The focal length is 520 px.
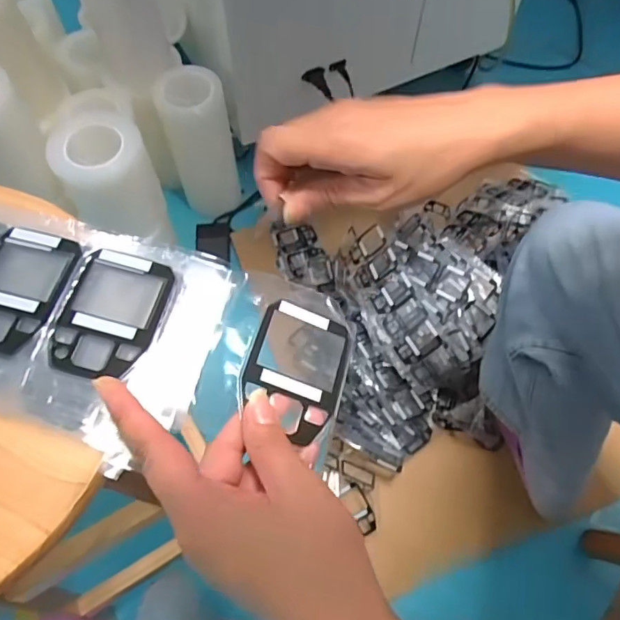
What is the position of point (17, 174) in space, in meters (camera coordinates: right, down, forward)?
(-0.438, -0.203, 0.778)

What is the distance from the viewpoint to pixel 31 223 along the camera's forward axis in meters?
0.333

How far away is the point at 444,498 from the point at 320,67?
2.639 ft

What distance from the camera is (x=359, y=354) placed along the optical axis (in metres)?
0.885

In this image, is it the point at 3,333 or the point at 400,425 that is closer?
the point at 3,333

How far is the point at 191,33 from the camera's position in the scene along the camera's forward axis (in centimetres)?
103.7

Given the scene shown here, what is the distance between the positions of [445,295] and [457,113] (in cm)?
57.5

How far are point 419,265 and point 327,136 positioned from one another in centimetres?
62.0

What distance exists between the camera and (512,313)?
607mm

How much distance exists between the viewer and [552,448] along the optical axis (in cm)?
74.6

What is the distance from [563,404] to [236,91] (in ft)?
2.578

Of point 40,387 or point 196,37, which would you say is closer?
point 40,387

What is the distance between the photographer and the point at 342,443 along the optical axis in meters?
0.831

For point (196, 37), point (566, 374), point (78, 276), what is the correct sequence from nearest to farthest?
1. point (78, 276)
2. point (566, 374)
3. point (196, 37)

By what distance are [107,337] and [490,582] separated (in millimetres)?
776

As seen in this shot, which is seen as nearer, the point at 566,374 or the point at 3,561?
the point at 3,561

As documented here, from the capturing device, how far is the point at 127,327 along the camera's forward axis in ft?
0.984

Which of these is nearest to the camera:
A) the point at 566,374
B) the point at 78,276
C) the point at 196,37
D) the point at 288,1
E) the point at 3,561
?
the point at 3,561

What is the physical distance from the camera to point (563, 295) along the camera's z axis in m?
0.534

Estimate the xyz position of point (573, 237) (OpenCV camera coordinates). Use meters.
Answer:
(0.273, -0.075, 0.531)

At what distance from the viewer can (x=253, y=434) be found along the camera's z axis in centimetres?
26.0

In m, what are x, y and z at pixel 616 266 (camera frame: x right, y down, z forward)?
(0.292, -0.041, 0.489)

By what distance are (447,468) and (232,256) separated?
577mm
